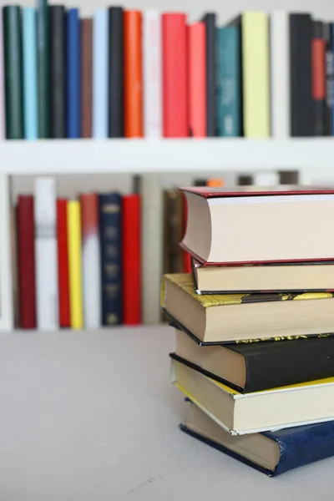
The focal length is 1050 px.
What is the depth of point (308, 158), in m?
1.759
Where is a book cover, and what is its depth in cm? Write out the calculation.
Pixel: (90, 261)
Endpoints: (88, 193), (93, 328)
Size in pixels = √((93 - 88)² + (328 - 193)²) = 135 px
Actual size ≈ 21.8 cm
Depth = focal length · actual size / size in pixels = 1050 · 21.8 / 135 = 169.6 cm
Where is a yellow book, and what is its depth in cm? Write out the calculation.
Pixel: (74, 264)
Endpoints: (73, 200), (76, 327)
Size in pixels = √((76 - 73)² + (327 - 200)²) = 127 px
Actual size ≈ 20.5 cm
Depth = focal length · actual size / size in pixels = 1050 · 20.5 / 127 = 169.5 cm
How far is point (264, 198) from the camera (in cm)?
115.5
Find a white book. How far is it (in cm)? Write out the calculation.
Pixel: (46, 254)
Endpoints: (44, 177), (48, 329)
Size in pixels = √((48 - 44)² + (329 - 177)²) = 152 px
Actual size ≈ 24.4 cm
Depth = focal length · actual size / size in pixels = 1050 · 24.4 / 152 = 168.6 cm
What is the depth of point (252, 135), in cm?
174.0
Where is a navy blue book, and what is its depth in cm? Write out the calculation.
Pixel: (111, 258)
Endpoints: (109, 193), (113, 325)
Size in pixels = √((113 - 109)² + (325 - 193)²) = 132 px
Actual size ≈ 21.3 cm
Depth = focal length · actual size / size in pixels = 1050 · 21.3 / 132 = 169.4 cm
